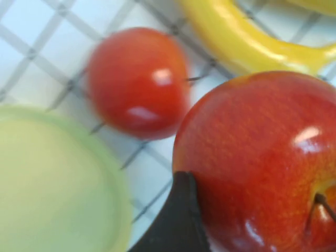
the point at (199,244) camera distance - 71 mm
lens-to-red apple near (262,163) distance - 94 mm
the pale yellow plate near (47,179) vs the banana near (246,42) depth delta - 68 mm
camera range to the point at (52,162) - 291 mm
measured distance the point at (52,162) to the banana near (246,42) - 196 mm
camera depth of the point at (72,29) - 271 mm
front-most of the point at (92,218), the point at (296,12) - the point at (296,12)
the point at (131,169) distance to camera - 287 mm
